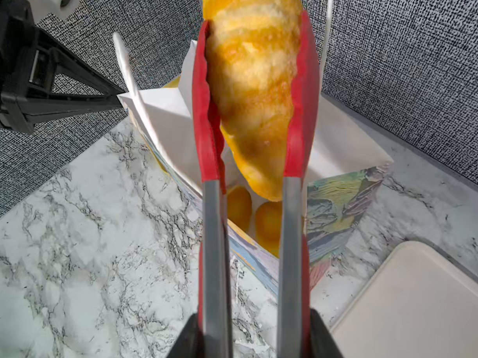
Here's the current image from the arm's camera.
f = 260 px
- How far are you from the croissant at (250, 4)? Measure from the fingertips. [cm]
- 12.4 centimeters
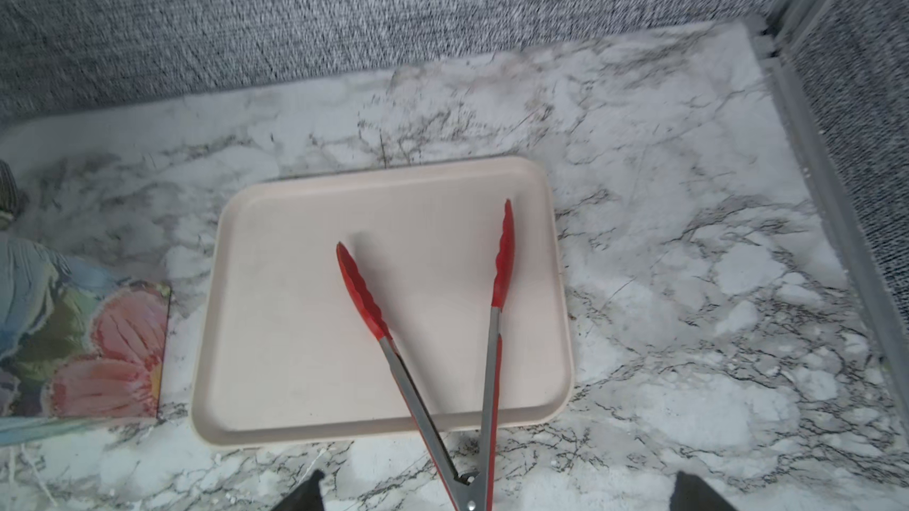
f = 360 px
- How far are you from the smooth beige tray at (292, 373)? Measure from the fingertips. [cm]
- 26.7 centimeters
